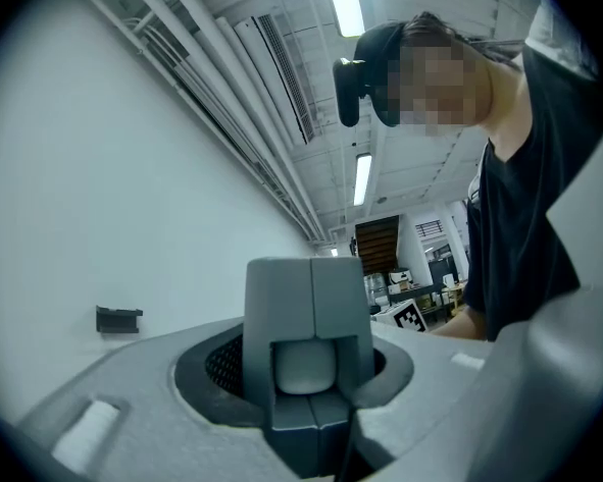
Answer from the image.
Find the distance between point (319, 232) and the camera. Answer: About 3.78 meters
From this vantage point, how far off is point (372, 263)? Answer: About 4.74 meters
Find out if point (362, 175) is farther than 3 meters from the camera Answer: No
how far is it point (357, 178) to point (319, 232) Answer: About 1.93 meters
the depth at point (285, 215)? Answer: About 2.80 meters
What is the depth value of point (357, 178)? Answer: About 1.99 meters
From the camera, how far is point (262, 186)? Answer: About 2.08 meters
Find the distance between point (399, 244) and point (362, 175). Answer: About 3.32 meters
